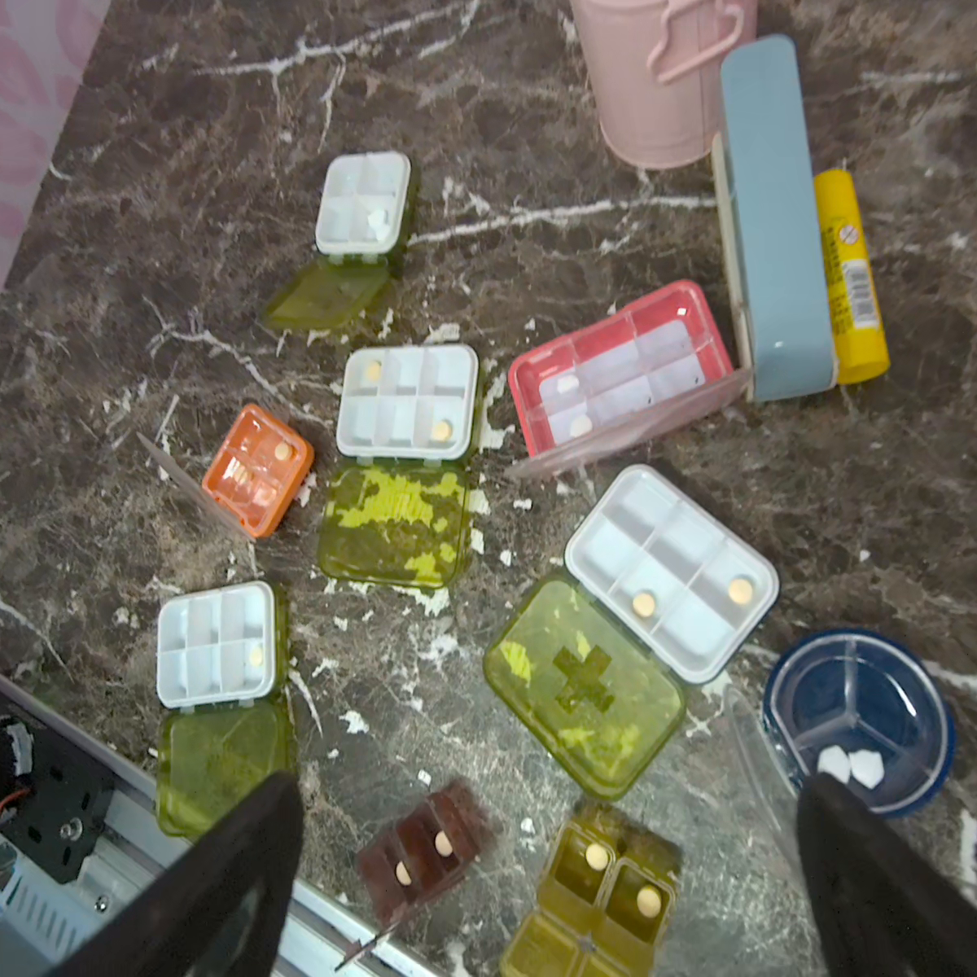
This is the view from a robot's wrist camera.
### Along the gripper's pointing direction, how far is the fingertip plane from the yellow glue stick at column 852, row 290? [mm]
Close to 210 millimetres.

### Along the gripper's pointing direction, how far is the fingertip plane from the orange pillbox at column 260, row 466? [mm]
Close to 271 millimetres.

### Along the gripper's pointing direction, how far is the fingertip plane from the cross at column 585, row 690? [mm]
Close to 154 millimetres.

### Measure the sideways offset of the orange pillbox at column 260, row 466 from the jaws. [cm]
Around 19.3 centimetres to the left.

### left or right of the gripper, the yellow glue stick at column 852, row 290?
Confirmed: right.

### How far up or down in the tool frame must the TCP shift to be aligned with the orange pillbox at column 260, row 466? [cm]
The up/down move of the end effector in its own frame that lines it up with the orange pillbox at column 260, row 466 is 6.2 centimetres down.

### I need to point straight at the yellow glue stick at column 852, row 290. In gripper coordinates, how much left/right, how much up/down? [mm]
Move the gripper 144 millimetres to the right and 51 millimetres up.

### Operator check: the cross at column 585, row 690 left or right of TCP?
Right.

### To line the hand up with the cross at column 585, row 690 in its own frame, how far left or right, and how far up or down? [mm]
Aligning the claw with the cross at column 585, row 690 in the gripper frame takes 20 millimetres to the right and 131 millimetres down.

